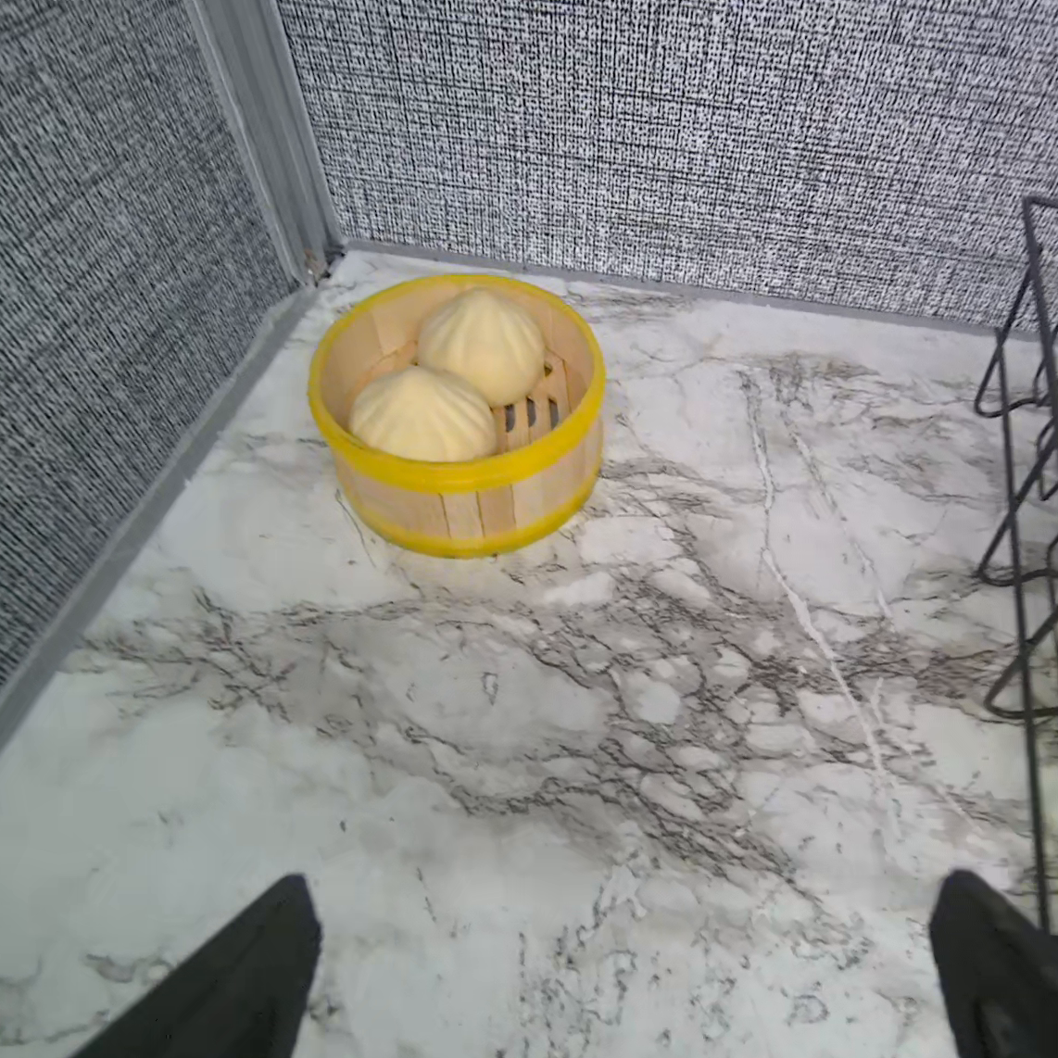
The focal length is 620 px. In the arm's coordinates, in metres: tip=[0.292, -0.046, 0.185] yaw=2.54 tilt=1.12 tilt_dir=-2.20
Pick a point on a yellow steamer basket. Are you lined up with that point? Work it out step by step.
Yellow steamer basket: at (472, 509)
Going straight down, the gripper lands at: (584, 1007)
Gap right in the image ≈ -0.064 m
Gap up in the image ≈ 0.199 m
Image right, in the arm's axes = (cos(yaw), sin(yaw)) = (cos(2.54), sin(2.54)) = (-0.824, 0.566)
Image up, in the arm's axes = (-sin(yaw), cos(yaw)) = (-0.566, -0.824)
Move = gap right · image right + gap up · image up = -0.064 · (-0.824, 0.566) + 0.199 · (-0.566, -0.824) = (-0.060, -0.200) m
New position = tip + move = (0.292, -0.046) + (-0.060, -0.200) = (0.232, -0.246) m
Distance to move = √((-0.060)² + (-0.200)²) = 0.209 m
Lined up (within 0.02 m)? 0.209 ≥ 0.02, so no
